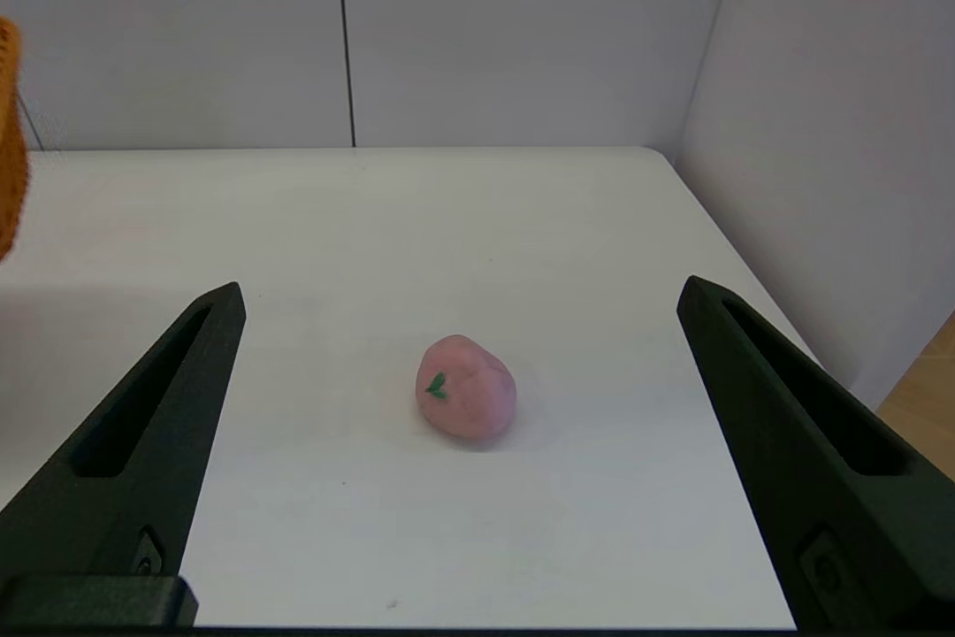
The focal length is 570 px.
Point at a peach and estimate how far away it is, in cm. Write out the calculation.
Position in the image: (465, 387)
Edge pixels: (421, 362), (511, 423)
Size in the image = √((511 − 421)² + (423 − 362)²) = 109 px
Real size ≈ 6.5 cm
Depth = focal length × real size / size in the image = 570 × 6.5 / 109 = 34.0 cm
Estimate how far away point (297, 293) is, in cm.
48.2
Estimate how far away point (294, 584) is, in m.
0.288
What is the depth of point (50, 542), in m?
0.066
